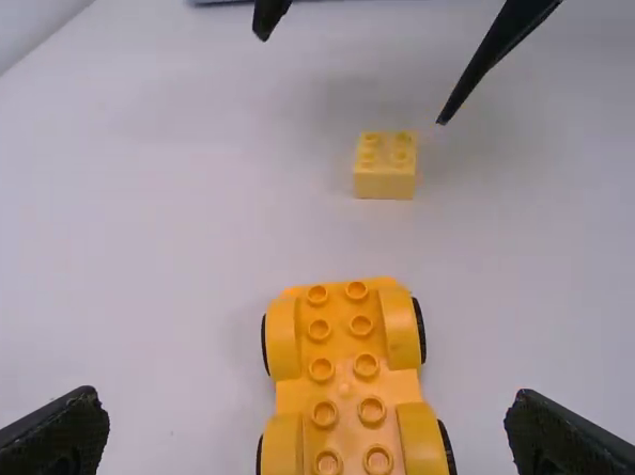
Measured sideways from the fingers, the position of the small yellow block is 1.6 inches to the right.
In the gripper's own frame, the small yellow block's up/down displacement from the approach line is 0.7 inches up.
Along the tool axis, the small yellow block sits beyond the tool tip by 5.6 inches.
